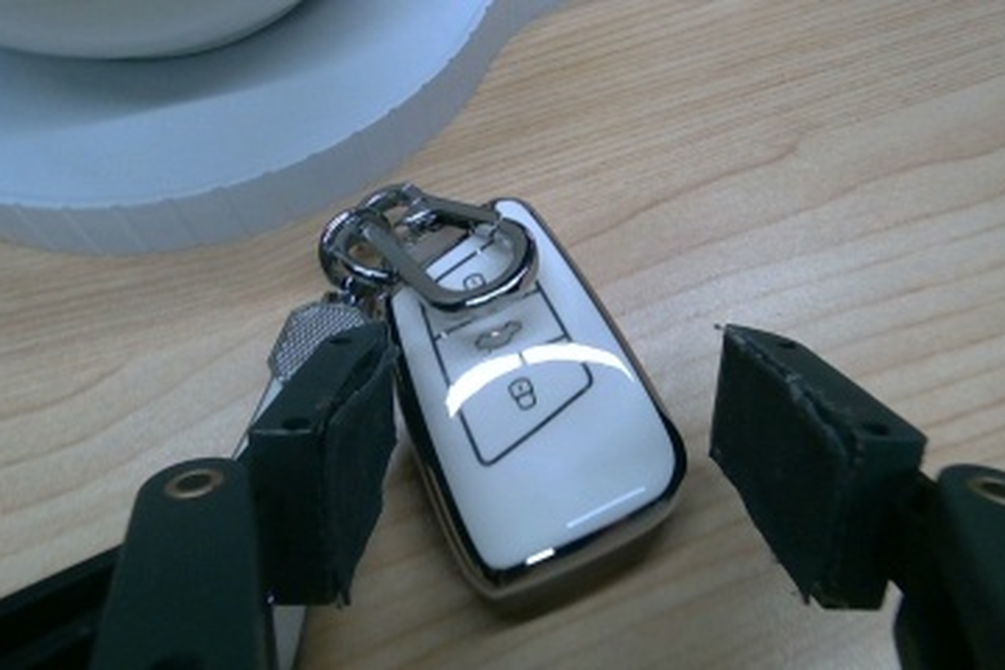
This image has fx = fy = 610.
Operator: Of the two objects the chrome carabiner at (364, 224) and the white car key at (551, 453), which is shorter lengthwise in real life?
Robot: the chrome carabiner
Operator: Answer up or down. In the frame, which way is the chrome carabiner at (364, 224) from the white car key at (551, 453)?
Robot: up
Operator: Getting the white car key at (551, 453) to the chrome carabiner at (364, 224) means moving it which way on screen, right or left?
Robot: left
